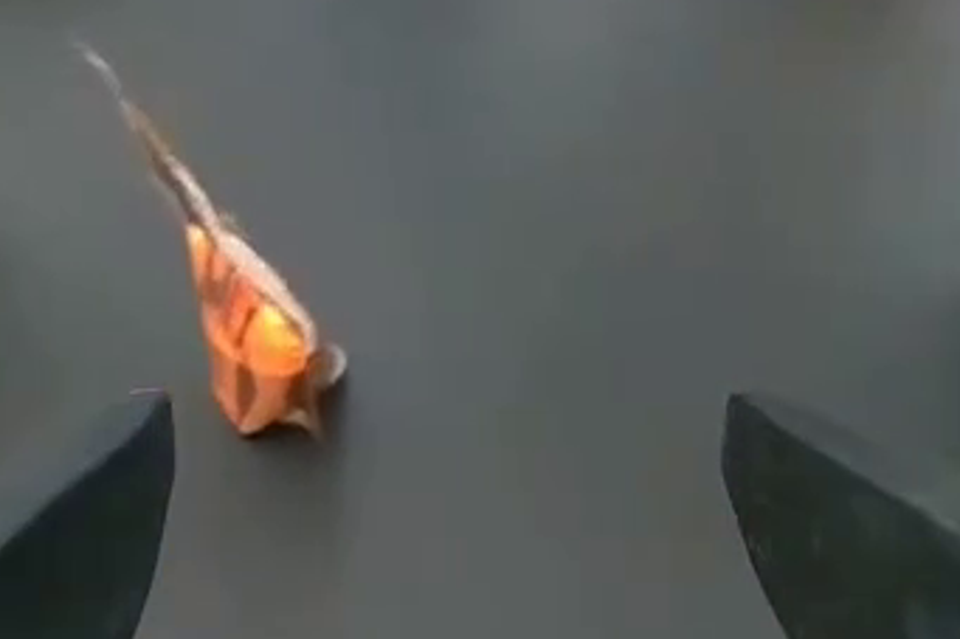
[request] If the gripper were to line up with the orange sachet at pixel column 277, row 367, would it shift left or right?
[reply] left
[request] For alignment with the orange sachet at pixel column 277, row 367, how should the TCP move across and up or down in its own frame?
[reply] 0.034 m left; 0.050 m down
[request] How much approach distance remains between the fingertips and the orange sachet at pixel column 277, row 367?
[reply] 0.130 m
